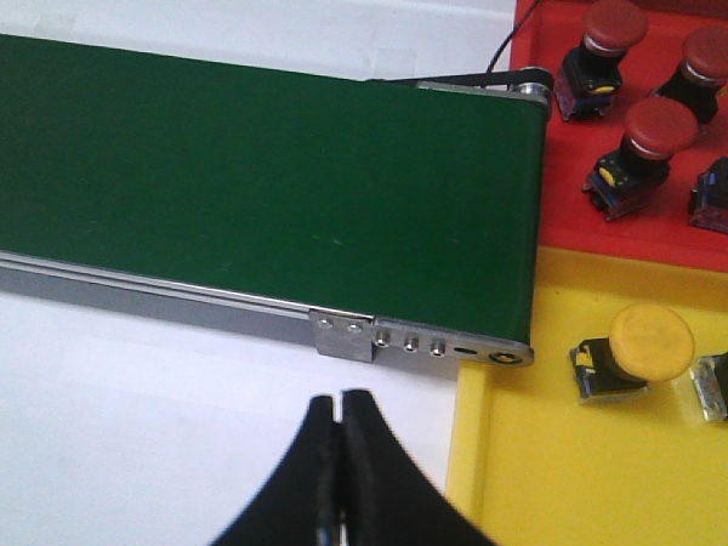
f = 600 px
Fingertips to the metal bracket at column 341, row 334: how far?

207 mm

how much do i slide the jaws over and up or down so they're lined up on the yellow tray at column 595, row 492

136 mm to the right, 152 mm down

To get my fingers lined up with the red tray at column 657, row 233, which way and how far do I move sideways?

201 mm to the right

left or right for the yellow button at column 650, row 340

Right

